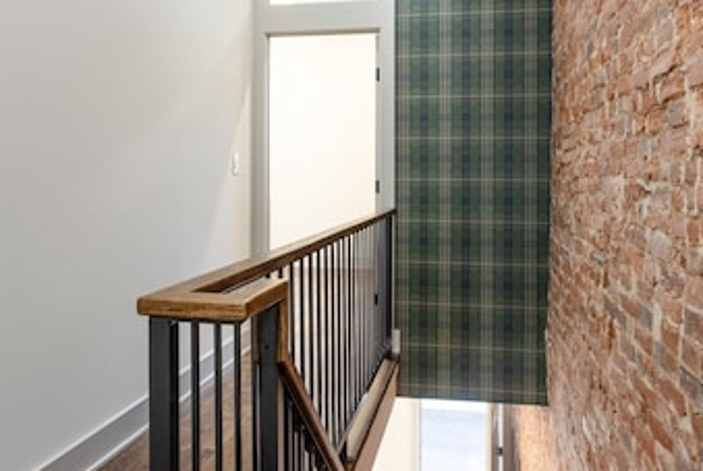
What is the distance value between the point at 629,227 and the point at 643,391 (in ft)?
1.65

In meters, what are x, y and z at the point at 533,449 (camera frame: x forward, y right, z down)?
(4.93, 1.30, 1.52)

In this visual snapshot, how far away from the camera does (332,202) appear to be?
634 cm

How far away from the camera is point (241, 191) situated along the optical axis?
4209 mm

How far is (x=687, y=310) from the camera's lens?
1571 millimetres

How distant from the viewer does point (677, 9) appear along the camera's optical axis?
161cm

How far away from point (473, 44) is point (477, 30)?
0.10 m

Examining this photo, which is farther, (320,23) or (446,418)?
(446,418)

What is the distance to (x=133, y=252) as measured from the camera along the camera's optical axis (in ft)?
9.03

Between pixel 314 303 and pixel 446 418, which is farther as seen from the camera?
pixel 446 418

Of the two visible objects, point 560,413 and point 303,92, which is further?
point 303,92

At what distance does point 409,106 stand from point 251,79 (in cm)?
109

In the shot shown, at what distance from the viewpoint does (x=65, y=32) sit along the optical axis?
222 centimetres

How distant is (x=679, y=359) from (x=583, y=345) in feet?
4.54

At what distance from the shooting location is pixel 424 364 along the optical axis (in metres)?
4.58

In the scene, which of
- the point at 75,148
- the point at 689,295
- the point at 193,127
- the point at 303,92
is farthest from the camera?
the point at 303,92

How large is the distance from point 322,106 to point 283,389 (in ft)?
17.1

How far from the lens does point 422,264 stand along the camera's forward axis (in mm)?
4527

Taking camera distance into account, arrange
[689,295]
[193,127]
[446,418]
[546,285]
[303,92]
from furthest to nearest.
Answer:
[446,418], [303,92], [546,285], [193,127], [689,295]

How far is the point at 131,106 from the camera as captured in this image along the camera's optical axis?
107 inches

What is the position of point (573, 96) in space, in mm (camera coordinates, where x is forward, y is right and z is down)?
(3287, 1099, -699)

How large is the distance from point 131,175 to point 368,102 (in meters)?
3.91

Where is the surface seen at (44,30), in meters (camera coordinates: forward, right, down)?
(2.10, -1.02, -0.69)
